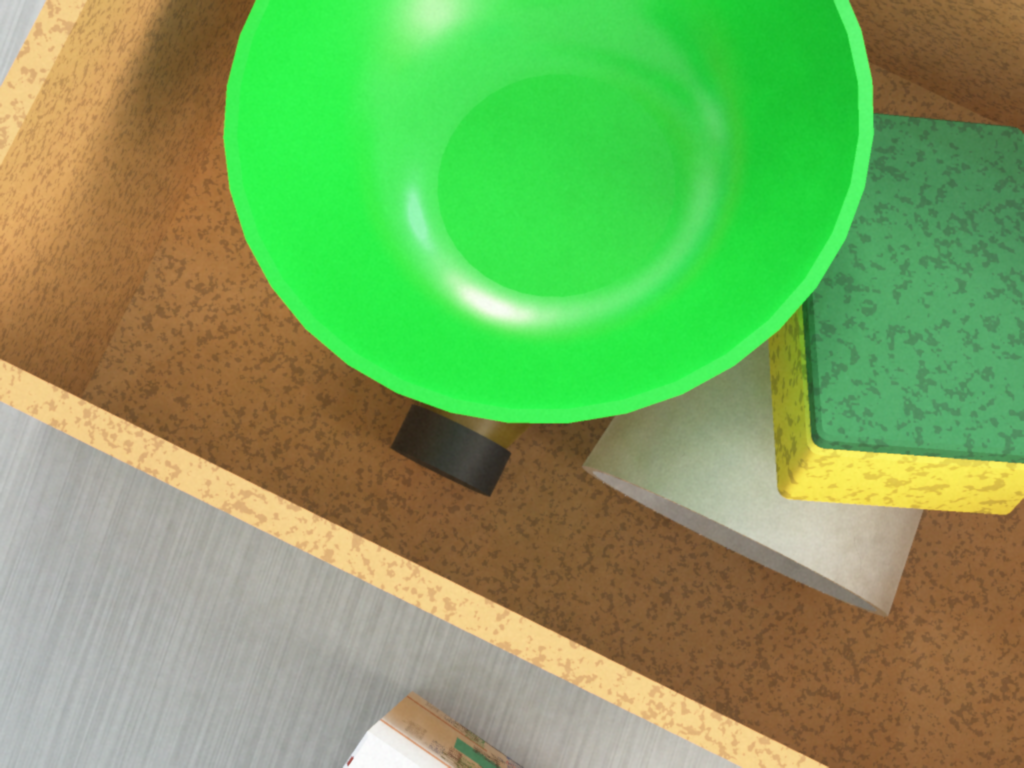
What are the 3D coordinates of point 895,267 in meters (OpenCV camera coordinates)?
(0.086, -0.026, 0.481)

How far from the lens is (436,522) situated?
598mm

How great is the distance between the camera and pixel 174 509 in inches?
23.67

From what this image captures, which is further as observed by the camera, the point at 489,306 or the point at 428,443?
the point at 428,443

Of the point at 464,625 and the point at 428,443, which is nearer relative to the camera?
the point at 464,625

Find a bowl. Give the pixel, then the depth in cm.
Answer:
(546,187), 50.8 cm

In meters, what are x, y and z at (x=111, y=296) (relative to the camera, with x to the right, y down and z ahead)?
(-0.108, -0.024, 0.580)

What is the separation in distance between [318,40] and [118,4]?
0.052 m

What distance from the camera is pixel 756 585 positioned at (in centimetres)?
59.7

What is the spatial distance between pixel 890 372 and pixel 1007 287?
0.038 metres

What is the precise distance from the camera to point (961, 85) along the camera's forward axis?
23.41 inches

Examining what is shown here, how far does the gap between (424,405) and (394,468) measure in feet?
0.111

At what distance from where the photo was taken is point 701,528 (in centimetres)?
59.5

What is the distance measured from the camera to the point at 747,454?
51.7 centimetres

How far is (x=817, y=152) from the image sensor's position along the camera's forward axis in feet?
1.576

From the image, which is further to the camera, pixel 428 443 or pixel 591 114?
pixel 428 443

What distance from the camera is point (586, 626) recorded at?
595 mm

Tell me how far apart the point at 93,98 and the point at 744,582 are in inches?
9.06
